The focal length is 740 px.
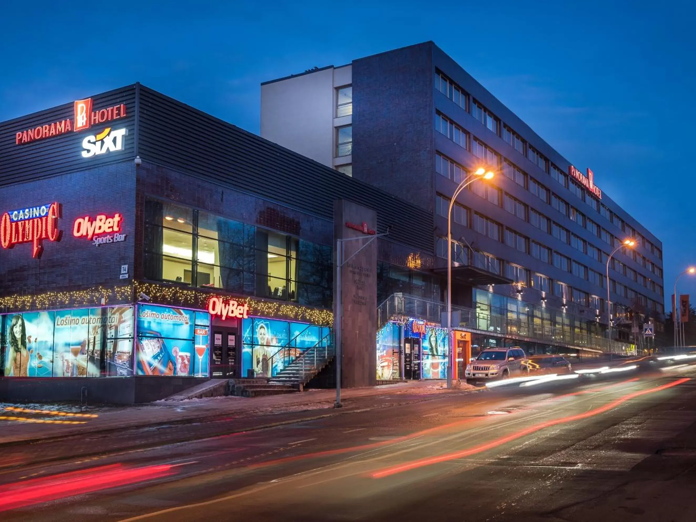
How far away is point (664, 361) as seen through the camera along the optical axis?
58.4 m

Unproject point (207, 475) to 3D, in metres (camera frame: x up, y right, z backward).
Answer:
(-3.37, -2.21, -11.63)

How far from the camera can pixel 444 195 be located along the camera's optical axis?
176ft

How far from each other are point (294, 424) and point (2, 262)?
1892 centimetres

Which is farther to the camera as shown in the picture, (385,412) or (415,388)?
(415,388)

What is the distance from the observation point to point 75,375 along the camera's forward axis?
2930 cm

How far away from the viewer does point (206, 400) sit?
91.6 feet

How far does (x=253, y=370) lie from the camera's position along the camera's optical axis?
33.4 metres

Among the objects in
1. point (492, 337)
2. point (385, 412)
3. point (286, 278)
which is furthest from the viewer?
point (492, 337)

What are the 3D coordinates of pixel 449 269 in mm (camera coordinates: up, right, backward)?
(-399, 4875, -35452)

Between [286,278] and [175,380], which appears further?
[286,278]

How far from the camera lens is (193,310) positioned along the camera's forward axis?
1206 inches

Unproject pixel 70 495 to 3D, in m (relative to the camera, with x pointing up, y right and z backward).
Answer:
(-3.28, -3.89, -10.40)

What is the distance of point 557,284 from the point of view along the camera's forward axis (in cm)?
7837

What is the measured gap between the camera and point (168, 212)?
98.8 feet

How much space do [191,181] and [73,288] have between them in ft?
21.0

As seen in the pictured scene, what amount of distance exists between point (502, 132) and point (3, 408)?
50.3 meters

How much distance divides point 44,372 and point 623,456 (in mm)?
24871

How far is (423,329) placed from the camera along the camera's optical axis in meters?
43.2

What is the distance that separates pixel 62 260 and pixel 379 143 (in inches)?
1127

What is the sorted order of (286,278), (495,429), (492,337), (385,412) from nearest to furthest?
(495,429) < (385,412) < (286,278) < (492,337)

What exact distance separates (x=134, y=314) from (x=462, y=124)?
119 feet

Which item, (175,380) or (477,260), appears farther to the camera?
(477,260)
